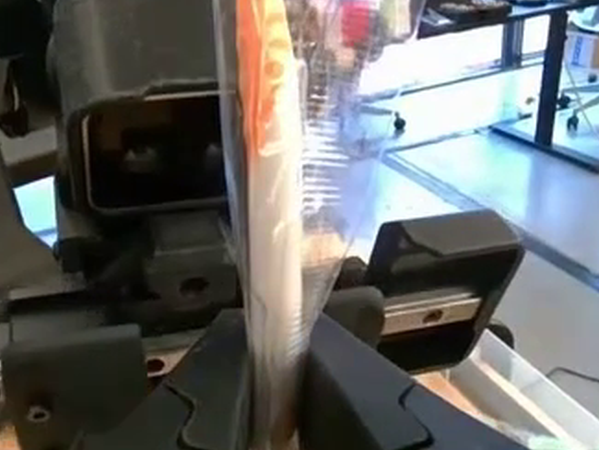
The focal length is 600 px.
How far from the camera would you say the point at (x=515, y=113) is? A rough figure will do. Approx. 370 cm.
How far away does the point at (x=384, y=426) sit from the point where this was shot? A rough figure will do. Approx. 6 cm.
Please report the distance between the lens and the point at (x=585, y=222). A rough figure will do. Approx. 260 cm.
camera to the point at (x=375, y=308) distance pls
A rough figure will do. Approx. 14 cm.
